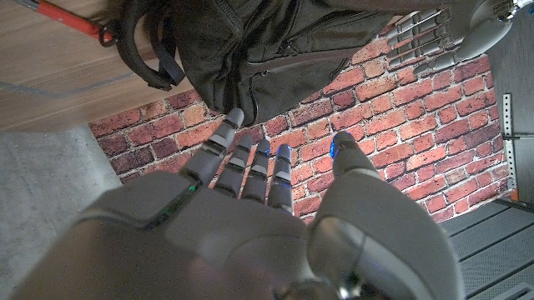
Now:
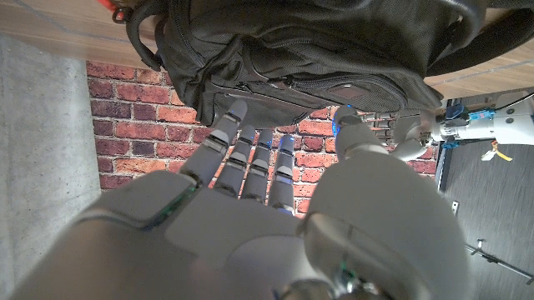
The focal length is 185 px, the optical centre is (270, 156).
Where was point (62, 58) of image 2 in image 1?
[66, 132]
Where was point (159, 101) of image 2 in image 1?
[174, 129]
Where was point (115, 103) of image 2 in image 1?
[134, 152]
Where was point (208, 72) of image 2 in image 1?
[239, 50]
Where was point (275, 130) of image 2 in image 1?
[300, 104]
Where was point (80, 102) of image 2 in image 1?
[101, 167]
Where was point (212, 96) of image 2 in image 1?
[248, 83]
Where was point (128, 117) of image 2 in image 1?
[152, 159]
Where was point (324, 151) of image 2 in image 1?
[358, 102]
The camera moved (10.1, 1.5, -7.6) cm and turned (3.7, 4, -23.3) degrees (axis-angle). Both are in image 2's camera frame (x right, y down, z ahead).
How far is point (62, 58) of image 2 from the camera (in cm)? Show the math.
Match in image 1: (66, 132)
Lens distortion: small, but non-square pixels can throw off triangulation
Depth ≈ 68.9 cm
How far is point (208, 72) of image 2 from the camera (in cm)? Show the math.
Match in image 1: (239, 50)
Lens distortion: small, but non-square pixels can throw off triangulation
Depth ≈ 31.7 cm
